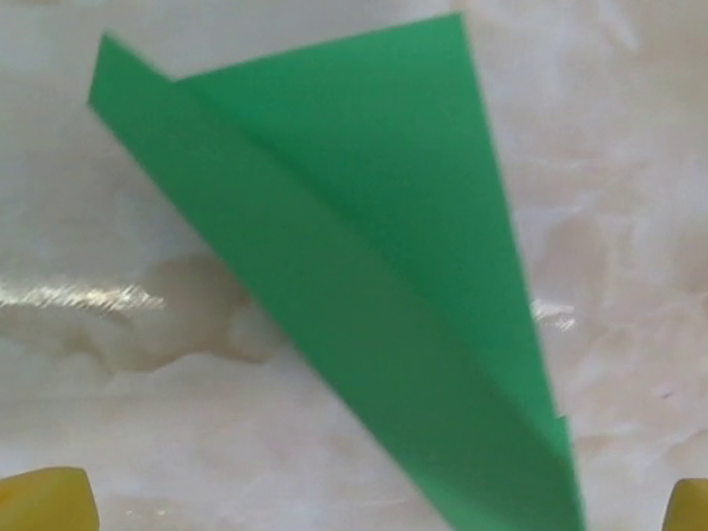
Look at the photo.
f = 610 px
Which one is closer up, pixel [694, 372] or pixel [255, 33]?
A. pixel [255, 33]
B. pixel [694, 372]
A

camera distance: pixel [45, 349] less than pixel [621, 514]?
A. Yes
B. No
A

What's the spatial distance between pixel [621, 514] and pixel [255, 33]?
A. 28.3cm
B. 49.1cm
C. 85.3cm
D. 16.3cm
D

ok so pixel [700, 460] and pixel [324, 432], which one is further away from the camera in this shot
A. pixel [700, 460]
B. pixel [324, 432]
A

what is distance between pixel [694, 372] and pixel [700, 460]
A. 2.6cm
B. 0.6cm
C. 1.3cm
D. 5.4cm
A

